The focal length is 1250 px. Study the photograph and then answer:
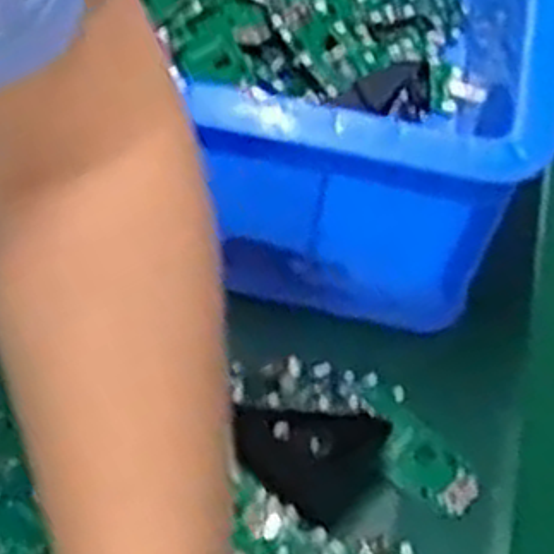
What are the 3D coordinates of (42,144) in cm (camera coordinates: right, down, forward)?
(-6.5, -3.6, 34.1)

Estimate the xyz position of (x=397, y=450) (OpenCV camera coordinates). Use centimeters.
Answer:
(5.3, 7.7, 55.9)

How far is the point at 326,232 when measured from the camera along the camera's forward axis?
21.64 inches

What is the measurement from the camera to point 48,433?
14.20 inches

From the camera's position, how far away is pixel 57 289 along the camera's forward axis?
348 millimetres

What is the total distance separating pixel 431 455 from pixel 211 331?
22.8 centimetres

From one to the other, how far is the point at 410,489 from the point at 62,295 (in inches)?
9.98

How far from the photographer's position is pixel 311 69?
0.639 m

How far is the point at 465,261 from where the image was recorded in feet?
1.804

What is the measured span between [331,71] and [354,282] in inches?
4.75

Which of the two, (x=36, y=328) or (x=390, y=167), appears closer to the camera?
(x=36, y=328)

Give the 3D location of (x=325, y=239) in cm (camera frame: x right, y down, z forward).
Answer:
(2.1, -1.7, 55.7)

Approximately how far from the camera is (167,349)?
1.155ft

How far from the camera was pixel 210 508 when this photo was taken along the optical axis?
1.172ft

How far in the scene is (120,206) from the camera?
347mm

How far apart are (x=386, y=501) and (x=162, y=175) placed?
0.249m

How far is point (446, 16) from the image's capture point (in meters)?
0.683

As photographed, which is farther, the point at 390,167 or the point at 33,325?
the point at 390,167

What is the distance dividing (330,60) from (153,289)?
1.044ft

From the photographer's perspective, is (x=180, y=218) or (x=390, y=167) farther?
(x=390, y=167)

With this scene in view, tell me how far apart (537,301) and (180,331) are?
0.312 metres
